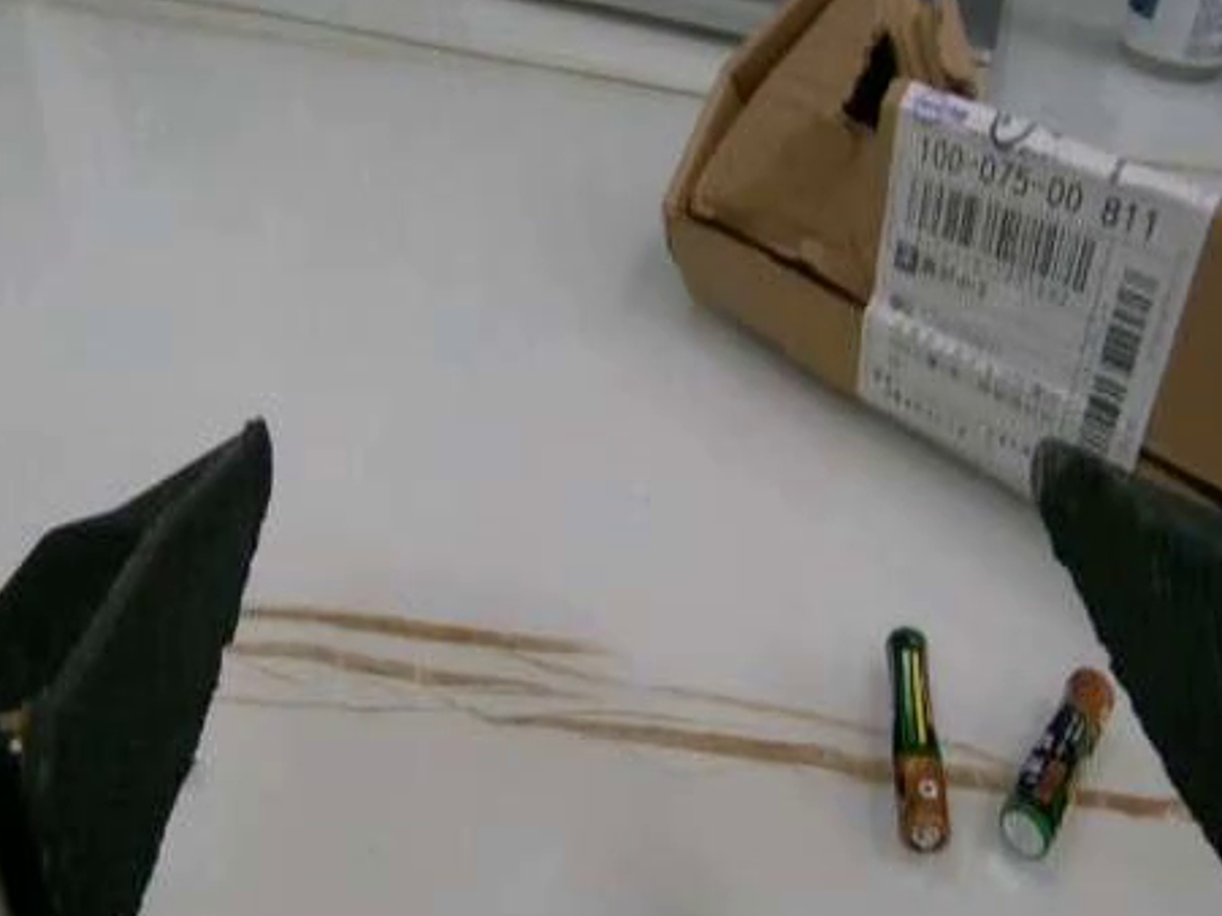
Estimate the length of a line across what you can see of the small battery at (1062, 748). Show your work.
Real span: about 4.1 cm
Edge pixels: (1017, 850), (1096, 672)
Span in the image = sqrt((1096 - 1017)^2 + (850 - 672)^2) = 195 px
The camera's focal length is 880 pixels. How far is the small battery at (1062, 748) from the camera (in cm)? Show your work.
Distance from the camera = focal length * real span / span in the image = 880 * 4.1 / 195 = 18.5 cm
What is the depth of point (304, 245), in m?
0.344
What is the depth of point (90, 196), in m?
0.366
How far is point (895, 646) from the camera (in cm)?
21.1
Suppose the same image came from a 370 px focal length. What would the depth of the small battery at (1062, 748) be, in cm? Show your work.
Distance from the camera = focal length * real span / span in the image = 370 * 4.1 / 195 = 7.8 cm
